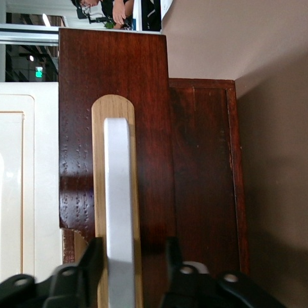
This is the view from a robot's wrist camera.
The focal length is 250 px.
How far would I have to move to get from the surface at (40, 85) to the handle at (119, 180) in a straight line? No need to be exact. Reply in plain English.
The handle at (119, 180) lies at a distance from the surface at (40, 85) of about 20 centimetres.
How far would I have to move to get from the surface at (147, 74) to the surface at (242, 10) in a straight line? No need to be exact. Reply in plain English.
The surface at (242, 10) lies at a distance from the surface at (147, 74) of about 19 centimetres.
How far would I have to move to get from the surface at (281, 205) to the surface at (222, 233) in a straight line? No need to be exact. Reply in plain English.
The surface at (222, 233) lies at a distance from the surface at (281, 205) of about 8 centimetres.
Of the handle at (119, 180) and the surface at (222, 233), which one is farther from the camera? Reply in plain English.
From the camera's viewpoint, the farther of the surface at (222, 233) and the handle at (119, 180) is the surface at (222, 233).
